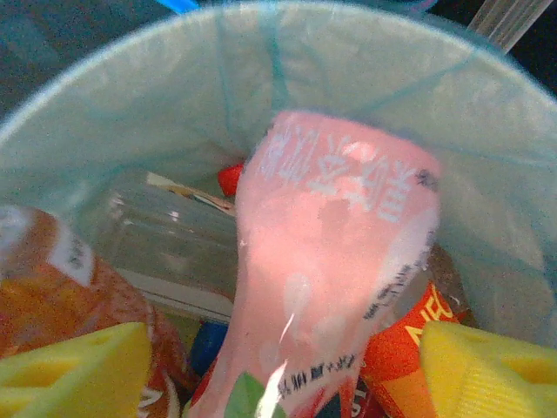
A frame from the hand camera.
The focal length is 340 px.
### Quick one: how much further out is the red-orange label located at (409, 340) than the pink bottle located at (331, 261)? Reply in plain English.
by 0.055m

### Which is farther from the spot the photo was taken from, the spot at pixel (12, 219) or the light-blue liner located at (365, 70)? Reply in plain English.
Probably the light-blue liner located at (365, 70).

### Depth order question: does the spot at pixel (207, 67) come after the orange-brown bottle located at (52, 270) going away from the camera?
Yes.

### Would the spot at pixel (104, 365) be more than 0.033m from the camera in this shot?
Yes.

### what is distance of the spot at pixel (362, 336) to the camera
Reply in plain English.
Depth: 0.099m.

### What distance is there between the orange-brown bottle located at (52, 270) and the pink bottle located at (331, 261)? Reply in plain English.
That's roughly 0.075m.

